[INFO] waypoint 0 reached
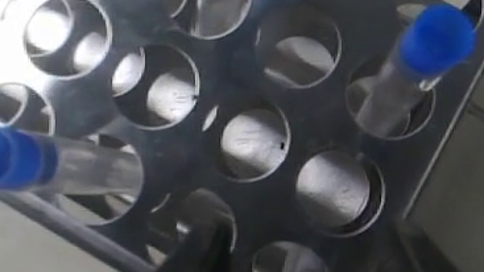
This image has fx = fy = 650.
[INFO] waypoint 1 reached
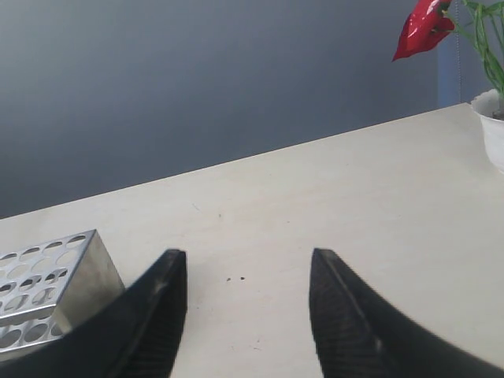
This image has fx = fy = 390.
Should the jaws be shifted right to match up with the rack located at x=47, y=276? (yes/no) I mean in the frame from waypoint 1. no
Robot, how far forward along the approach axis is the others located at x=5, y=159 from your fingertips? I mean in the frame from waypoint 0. 1.0 centimetres
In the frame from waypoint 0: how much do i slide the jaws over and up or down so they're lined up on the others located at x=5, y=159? left: 5.6 centimetres / up: 1.7 centimetres
